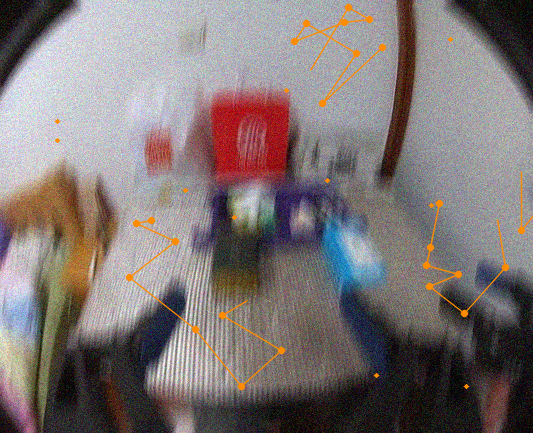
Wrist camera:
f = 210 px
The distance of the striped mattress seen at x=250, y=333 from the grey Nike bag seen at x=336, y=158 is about 561 millimeters.
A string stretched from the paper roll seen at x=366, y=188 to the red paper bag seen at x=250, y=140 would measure 415 millimeters.
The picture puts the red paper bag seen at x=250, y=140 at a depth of 568 millimeters.
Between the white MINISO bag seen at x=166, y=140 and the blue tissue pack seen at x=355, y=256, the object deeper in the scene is the white MINISO bag.
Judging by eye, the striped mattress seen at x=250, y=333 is 299 millimeters from the camera.
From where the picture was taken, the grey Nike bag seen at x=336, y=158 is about 600 millimeters away.
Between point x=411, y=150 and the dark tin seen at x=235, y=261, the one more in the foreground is the dark tin seen at x=235, y=261.
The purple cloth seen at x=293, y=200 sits 572 millimeters from the camera.
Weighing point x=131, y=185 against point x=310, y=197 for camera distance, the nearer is point x=310, y=197.
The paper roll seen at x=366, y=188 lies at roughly 625 millimeters from the camera.
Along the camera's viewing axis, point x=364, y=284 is 319 millimeters out.
